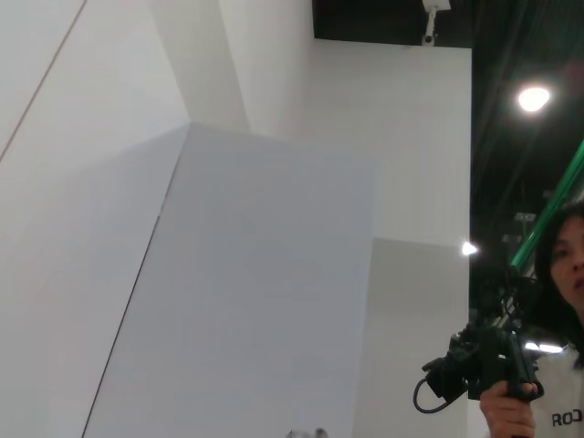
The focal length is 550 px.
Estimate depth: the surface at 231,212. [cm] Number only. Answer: 100.9
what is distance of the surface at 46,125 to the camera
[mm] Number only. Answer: 652
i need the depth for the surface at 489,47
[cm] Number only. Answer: 446.3
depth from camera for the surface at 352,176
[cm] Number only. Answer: 105.1
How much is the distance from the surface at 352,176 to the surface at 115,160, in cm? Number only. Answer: 44.0
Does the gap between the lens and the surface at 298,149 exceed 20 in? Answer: Yes
